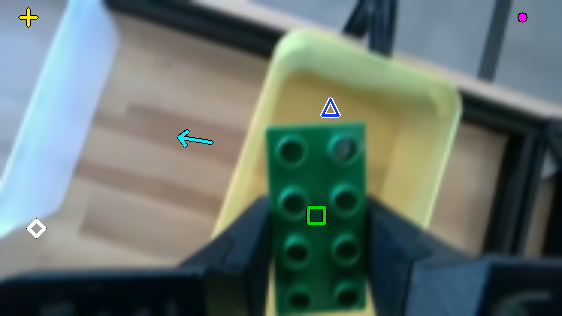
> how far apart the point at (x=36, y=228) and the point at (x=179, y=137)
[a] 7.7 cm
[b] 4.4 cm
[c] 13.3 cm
[c] 13.3 cm
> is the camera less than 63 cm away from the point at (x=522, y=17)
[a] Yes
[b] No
[b] No
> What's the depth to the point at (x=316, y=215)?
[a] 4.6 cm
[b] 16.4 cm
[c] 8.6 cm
[c] 8.6 cm
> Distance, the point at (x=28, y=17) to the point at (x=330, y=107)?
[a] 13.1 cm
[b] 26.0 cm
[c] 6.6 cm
[b] 26.0 cm
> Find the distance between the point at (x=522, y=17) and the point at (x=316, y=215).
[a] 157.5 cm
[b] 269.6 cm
[a] 157.5 cm
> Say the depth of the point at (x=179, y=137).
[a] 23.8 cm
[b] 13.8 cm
[a] 23.8 cm
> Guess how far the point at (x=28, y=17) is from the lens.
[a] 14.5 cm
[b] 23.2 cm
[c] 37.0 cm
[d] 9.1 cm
[b] 23.2 cm
